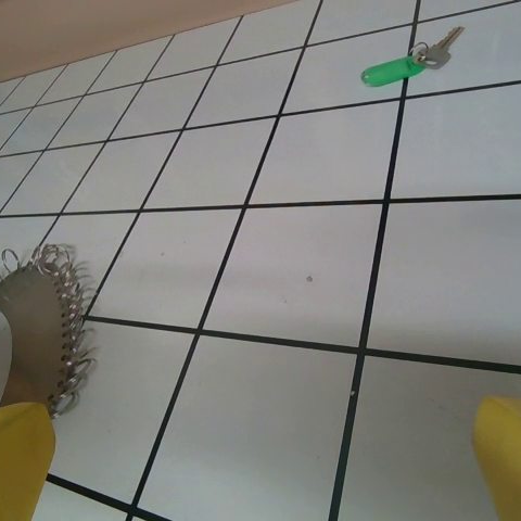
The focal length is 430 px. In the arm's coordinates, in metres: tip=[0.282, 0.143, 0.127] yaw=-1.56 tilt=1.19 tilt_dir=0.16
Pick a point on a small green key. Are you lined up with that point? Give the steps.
Small green key: at (380, 75)
Spot straight below the gripper: (363, 516)
Error right in the picture ≈ 0.067 m
Error up in the picture ≈ 0.291 m
Picture right, in the arm's axes = (cos(yaw), sin(yaw)) = (cos(-1.56), sin(-1.56)) = (0.011, -1.000)
Picture up, in the arm's axes = (-sin(yaw), cos(yaw)) = (1.000, 0.011)
Move = error right * picture right + error up * picture up = 0.067 * (0.011, -1.000) + 0.291 * (1.000, 0.011) = (0.292, -0.064) m
Target = tip + move = (0.282, 0.143) + (0.292, -0.064) = (0.574, 0.079) m
Distance to move = sqrt(0.292^2 + (-0.064)^2) = 0.299 m
Lined up (within 0.02 m)? 0.299 >= 0.02, so no
